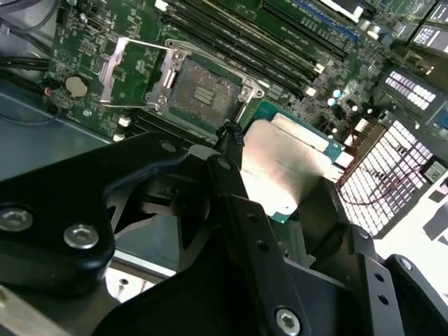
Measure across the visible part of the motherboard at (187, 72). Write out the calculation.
True size ≈ 32.3 cm
Opposite edges: (49, 72), (383, 72)
Size in the image = 383 − 49 = 334 px
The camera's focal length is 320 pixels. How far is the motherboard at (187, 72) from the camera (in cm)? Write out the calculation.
Distance = focal length × true size ÷ size in the image = 320 × 32.3 ÷ 334 = 30.9 cm
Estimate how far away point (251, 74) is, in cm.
30.2
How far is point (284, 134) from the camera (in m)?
0.145
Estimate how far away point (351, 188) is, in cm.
30.5
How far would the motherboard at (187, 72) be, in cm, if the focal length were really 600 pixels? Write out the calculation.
Distance = focal length × true size ÷ size in the image = 600 × 32.3 ÷ 334 = 58.0 cm
